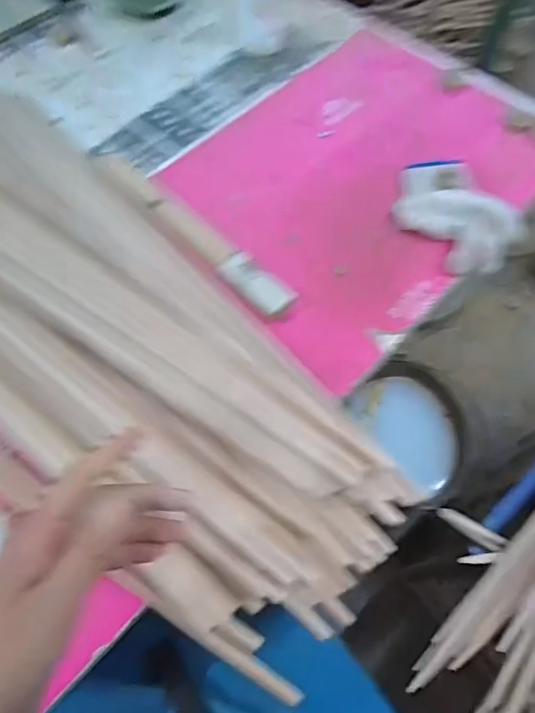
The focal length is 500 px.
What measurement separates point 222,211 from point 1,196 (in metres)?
0.241

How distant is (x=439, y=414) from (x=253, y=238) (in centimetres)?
64.2

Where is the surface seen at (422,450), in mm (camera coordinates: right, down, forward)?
(307, 186, 990)

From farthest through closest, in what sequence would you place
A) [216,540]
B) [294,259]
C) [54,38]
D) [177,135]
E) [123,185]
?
[54,38] > [177,135] > [123,185] > [294,259] > [216,540]

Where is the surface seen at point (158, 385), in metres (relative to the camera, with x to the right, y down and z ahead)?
(-0.099, 0.027, 0.454)

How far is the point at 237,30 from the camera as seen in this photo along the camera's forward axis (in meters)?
0.675

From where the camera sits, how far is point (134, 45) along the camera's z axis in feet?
2.258

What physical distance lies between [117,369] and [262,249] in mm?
192

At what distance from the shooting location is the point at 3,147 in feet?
1.895

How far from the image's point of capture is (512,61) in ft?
4.904

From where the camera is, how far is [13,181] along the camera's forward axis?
554 mm

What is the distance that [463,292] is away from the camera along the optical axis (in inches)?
47.72

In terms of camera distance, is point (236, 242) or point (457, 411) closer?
point (236, 242)

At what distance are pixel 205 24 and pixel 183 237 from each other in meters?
0.369

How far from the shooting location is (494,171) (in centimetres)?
61.9

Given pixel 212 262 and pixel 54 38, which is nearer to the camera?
pixel 212 262

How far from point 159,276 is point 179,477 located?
212mm

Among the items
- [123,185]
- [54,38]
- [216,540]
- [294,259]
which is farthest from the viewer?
[54,38]

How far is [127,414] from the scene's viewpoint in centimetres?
43.9

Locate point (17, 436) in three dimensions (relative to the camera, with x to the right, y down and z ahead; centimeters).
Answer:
(-21.7, 6.9, 43.2)

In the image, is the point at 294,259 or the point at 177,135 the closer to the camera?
the point at 294,259

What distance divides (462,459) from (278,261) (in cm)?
63.6

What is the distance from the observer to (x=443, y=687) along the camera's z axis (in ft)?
2.981
